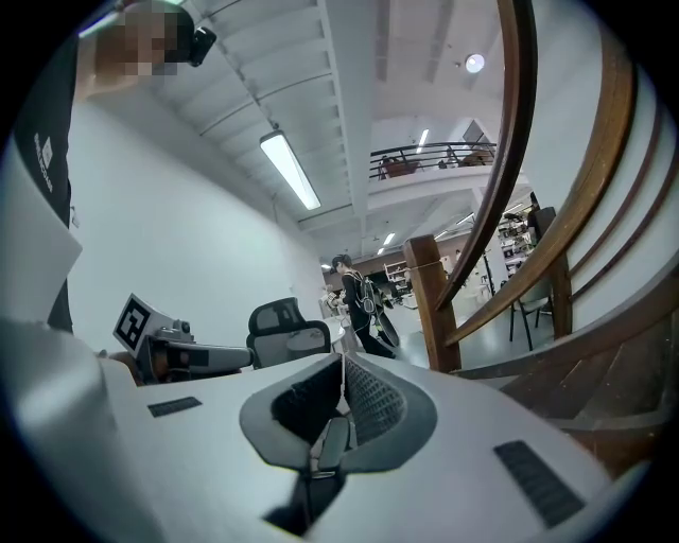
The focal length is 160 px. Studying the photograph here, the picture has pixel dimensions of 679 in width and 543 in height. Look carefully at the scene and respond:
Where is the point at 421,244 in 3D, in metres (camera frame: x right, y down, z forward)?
(0.429, -0.159, 0.827)

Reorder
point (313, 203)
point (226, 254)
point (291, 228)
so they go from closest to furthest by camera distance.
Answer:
point (226, 254)
point (313, 203)
point (291, 228)

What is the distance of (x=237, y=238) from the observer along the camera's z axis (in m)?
1.23

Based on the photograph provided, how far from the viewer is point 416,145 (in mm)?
2950

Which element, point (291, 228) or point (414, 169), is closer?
point (291, 228)

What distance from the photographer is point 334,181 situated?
2.16 m

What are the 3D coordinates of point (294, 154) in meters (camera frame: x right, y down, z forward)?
(-0.410, -0.988, 1.121)

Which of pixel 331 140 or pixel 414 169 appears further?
pixel 414 169

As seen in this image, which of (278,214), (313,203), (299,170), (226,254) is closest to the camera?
(226,254)

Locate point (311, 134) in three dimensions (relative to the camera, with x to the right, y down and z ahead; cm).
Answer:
(-32.1, -138.0, 127.9)

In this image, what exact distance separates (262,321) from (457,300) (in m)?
4.56

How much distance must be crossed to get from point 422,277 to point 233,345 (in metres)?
1.27

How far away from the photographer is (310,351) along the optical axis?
29.85 inches

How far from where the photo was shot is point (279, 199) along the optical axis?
2.17 metres

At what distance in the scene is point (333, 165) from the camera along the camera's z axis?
6.006 ft

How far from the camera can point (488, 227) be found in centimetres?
34.5

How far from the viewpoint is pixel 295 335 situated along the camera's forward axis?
792 mm

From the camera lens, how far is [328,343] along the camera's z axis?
2.484 feet

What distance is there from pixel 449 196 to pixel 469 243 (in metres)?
3.49

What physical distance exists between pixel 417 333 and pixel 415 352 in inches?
26.73

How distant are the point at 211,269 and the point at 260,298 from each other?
1.794 feet

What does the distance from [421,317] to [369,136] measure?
1.61 metres

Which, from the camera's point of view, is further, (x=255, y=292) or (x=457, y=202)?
(x=457, y=202)
